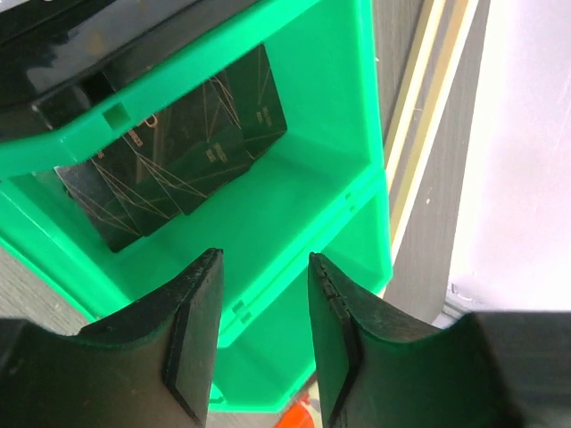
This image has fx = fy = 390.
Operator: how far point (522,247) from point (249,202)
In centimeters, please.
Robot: Around 58.3 centimetres
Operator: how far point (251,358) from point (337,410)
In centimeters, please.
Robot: Around 22.0 centimetres
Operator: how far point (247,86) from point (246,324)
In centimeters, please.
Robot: Around 13.6 centimetres
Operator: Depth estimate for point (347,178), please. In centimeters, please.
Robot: Around 22.7 centimetres
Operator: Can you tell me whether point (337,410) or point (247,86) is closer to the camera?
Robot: Point (337,410)
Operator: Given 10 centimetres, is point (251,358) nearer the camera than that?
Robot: No
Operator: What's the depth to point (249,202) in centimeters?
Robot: Around 23.2 centimetres
